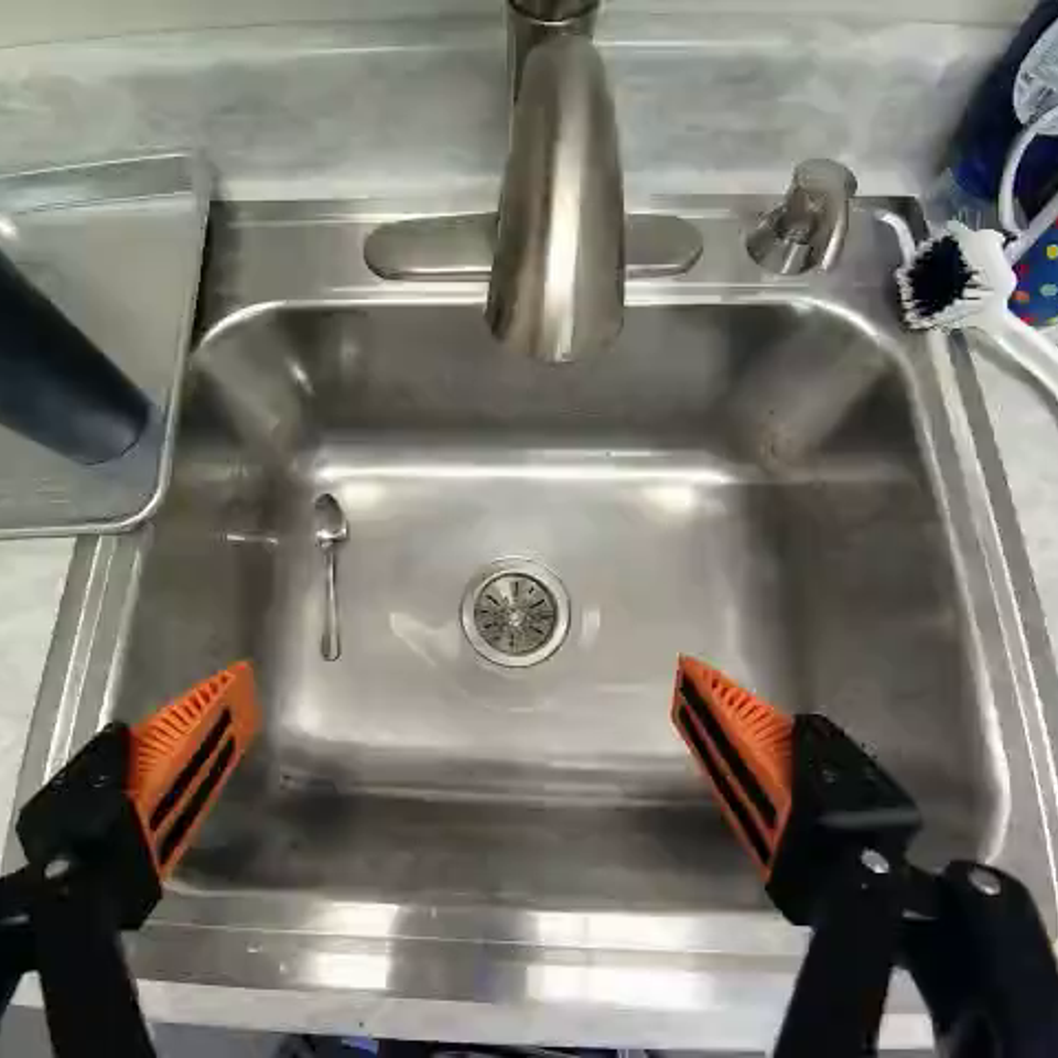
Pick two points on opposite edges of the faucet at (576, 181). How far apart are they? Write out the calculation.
Physical size: about 4.1 cm
Edge pixels: (504, 176), (623, 185)
Size in pixels = sqrt((623 - 504)^2 + (185 - 176)^2) = 119 px
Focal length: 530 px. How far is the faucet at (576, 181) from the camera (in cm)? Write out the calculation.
Distance from the camera = focal length * physical size / size in pixels = 530 * 4.1 / 119 = 18.3 cm
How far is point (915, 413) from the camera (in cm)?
37.0
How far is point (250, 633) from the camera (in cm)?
50.5
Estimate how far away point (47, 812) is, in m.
0.11
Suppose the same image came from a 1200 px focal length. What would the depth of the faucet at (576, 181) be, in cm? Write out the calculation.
Distance from the camera = focal length * physical size / size in pixels = 1200 * 4.1 / 119 = 41.3 cm
